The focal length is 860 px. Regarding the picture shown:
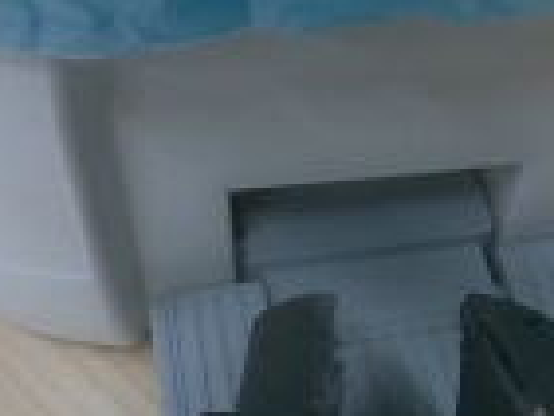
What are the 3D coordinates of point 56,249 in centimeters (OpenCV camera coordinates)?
(-2.8, 0.6, 11.3)

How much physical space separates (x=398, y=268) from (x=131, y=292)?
0.04 meters

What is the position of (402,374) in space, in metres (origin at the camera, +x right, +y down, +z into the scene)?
(0.015, 0.020, 0.099)

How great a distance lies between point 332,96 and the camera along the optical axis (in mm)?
104

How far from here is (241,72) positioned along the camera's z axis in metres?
0.10

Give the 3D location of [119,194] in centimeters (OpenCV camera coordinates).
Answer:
(-2.0, -0.1, 11.0)

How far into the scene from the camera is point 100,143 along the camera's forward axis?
4.03 inches

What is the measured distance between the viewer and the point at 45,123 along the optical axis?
0.10 meters

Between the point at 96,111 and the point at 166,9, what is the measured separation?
0.02 meters

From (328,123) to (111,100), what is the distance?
26 millimetres

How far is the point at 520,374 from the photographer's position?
7.6cm

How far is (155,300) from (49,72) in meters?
0.03

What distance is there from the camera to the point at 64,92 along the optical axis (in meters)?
0.09

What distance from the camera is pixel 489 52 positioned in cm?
10.2

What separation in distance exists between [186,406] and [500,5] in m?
0.05

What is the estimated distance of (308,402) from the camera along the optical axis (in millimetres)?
72

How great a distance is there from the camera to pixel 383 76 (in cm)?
10.3
